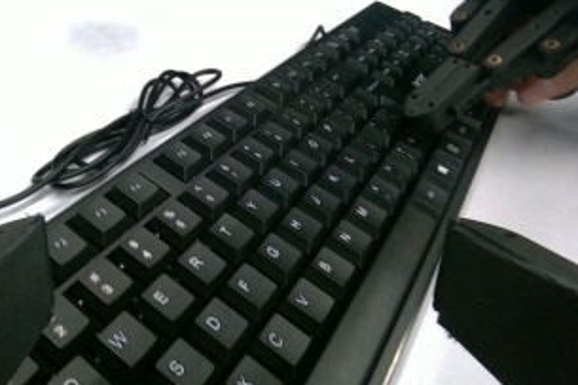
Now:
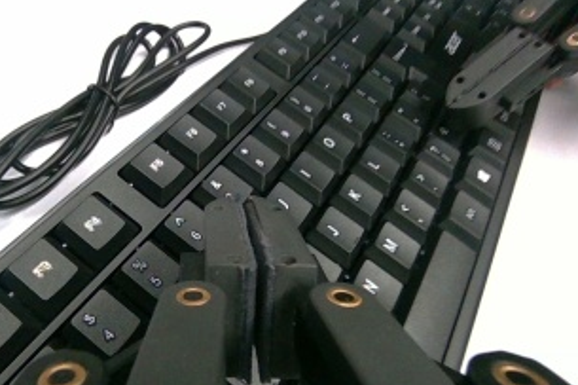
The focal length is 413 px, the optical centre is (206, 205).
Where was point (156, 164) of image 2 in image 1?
[181, 153]
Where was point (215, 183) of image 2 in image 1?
[224, 166]
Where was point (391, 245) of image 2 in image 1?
[362, 211]
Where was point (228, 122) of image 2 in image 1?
[234, 129]
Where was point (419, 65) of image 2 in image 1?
[388, 94]
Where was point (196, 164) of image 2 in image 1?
[210, 155]
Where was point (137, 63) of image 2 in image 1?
[165, 99]
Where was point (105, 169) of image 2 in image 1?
[144, 157]
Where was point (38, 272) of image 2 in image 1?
[98, 214]
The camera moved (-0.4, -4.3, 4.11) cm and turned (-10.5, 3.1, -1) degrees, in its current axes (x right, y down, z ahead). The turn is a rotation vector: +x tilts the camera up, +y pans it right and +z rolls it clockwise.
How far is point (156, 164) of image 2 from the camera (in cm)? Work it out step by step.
In image 1: (181, 153)
Lens distortion: small
Corrected for the turn = (181, 153) rotated by (10.5, -3.1, 1) degrees = (159, 72)
Disparity in y = 72 - 164 = -92 px
Pixels from centre = 72 - 205 = -133 px
Depth = (focal length * move down - pixels from centre * move ahead) / disparity = (413 * (-4.3) - (-133) * 4.11) / (-92) = (-1775.9 - (-546.63)) / (-92) = -1229.27 / (-92) = 13.4 cm
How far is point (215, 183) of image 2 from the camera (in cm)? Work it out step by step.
In image 1: (224, 166)
Lens distortion: small
Corrected for the turn = (224, 166) rotated by (10.5, -3.1, 1) degrees = (203, 88)
Disparity in y = 88 - 183 = -95 px
Pixels from centre = 88 - 205 = -117 px
Depth = (focal length * move down - pixels from centre * move ahead) / disparity = (413 * (-4.3) - (-117) * 4.11) / (-95) = (-1775.9 - (-480.87)) / (-95) = -1295.03 / (-95) = 13.6 cm
